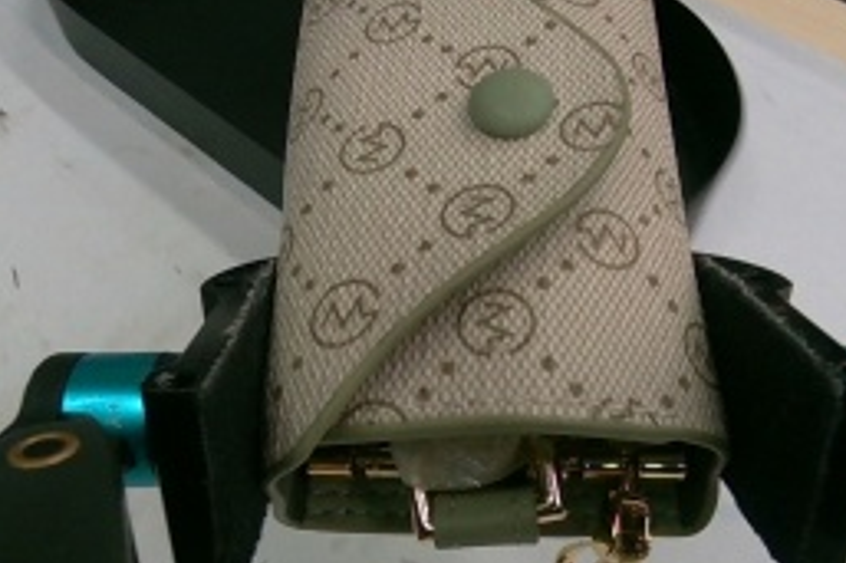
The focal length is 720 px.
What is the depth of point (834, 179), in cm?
25.6
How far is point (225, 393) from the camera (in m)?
0.080
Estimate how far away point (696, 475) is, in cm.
9.4
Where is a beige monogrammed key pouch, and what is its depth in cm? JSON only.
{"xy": [492, 317], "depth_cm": 8.8}
